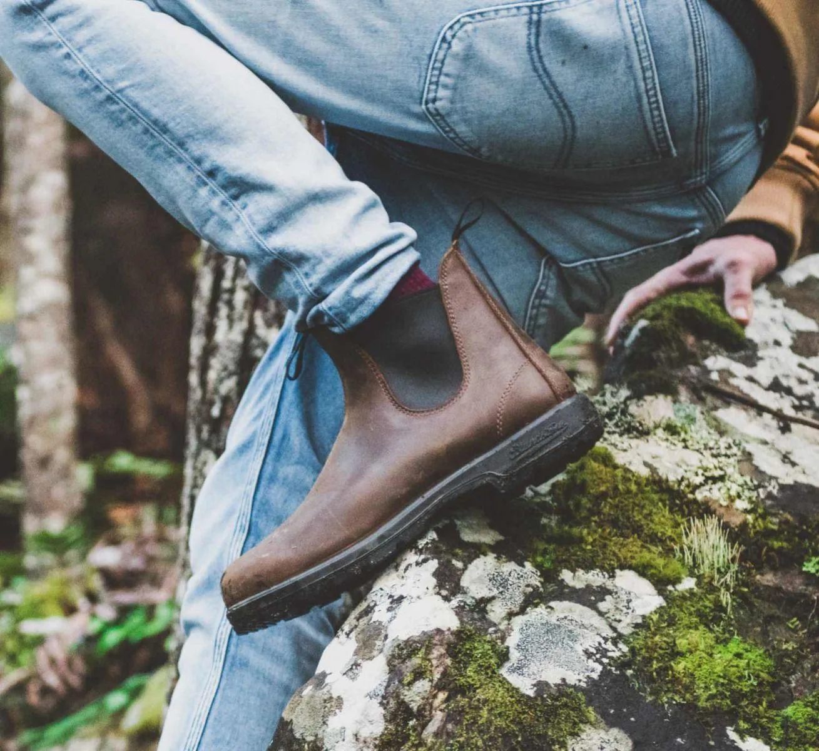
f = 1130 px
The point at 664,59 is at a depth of 767 millimeters.
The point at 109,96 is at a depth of 780 millimeters.
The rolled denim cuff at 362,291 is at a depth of 773 millimeters.
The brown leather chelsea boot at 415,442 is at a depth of 793 millimeters.
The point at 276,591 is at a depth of 774 millimeters.
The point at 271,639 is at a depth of 853 millimeters.
